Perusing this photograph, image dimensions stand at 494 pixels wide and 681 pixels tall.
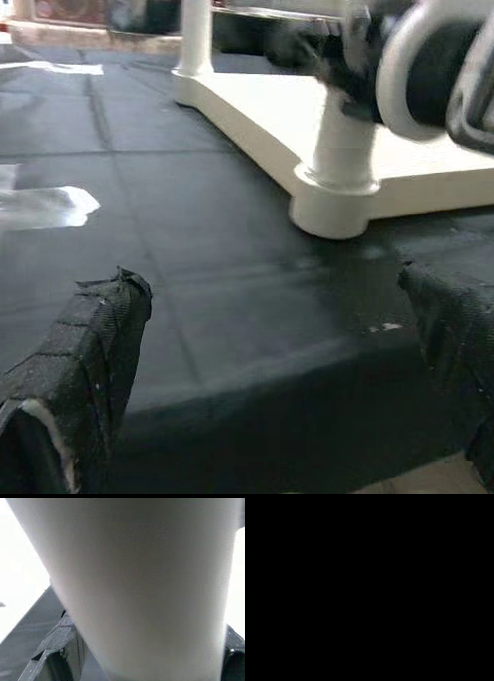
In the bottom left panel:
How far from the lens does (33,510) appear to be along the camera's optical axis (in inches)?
1.64

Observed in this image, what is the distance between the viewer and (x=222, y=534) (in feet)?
0.129

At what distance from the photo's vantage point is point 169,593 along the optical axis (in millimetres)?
43

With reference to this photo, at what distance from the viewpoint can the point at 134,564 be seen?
40 millimetres

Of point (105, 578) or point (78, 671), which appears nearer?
point (105, 578)

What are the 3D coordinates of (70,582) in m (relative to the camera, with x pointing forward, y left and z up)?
(0.050, 0.017, 0.002)

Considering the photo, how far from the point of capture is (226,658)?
0.060 meters

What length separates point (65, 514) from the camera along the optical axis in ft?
0.125

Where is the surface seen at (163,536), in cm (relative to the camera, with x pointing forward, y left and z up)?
(3.7, -1.0, 1.2)

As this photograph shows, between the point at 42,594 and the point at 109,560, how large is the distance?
1.296 feet

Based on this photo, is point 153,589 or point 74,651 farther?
point 74,651

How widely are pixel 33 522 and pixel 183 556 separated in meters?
0.042

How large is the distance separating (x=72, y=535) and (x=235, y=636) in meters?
0.072

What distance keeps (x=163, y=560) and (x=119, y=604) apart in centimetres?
1.8

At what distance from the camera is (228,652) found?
0.059m

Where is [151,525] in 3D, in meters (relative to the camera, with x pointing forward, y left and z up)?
(0.036, -0.007, 0.015)

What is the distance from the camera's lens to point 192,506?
0.034m

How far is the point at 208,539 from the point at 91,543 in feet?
0.097

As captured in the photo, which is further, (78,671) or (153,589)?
(78,671)

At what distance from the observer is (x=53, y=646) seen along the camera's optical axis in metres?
0.061
